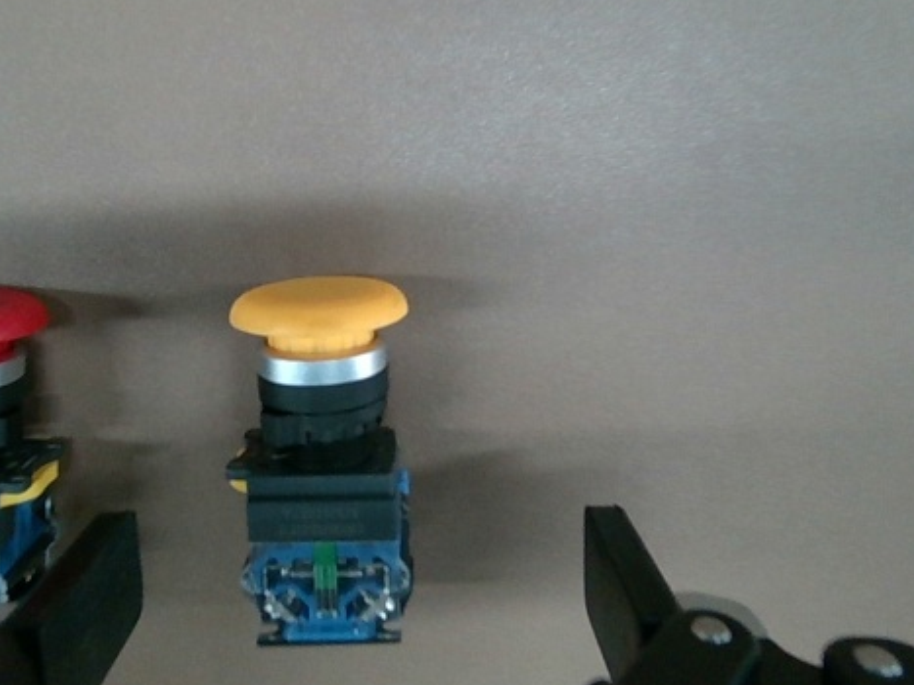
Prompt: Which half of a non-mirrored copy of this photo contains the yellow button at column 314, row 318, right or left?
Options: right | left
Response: left

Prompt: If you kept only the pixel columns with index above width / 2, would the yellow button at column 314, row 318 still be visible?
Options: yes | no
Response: no

